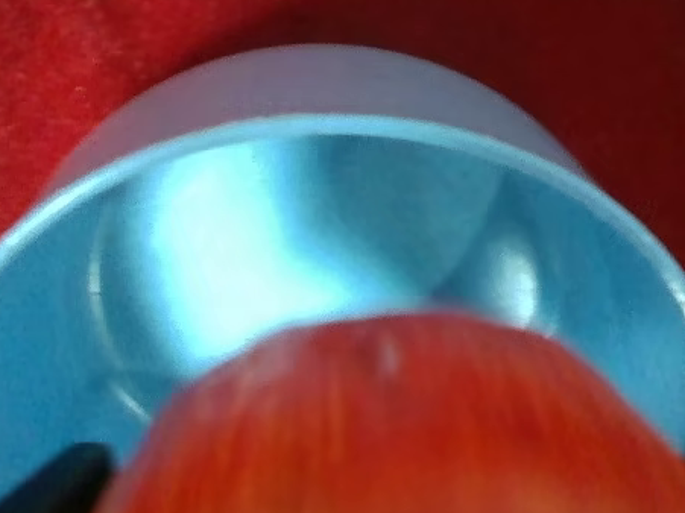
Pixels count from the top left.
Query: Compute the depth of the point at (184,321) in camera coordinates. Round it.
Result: Approx. 18 cm.
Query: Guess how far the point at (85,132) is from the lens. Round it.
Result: Approx. 16 cm.
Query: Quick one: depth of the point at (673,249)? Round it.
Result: Approx. 18 cm.
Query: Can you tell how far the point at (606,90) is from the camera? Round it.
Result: Approx. 16 cm.
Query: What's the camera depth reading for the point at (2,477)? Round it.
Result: Approx. 14 cm.
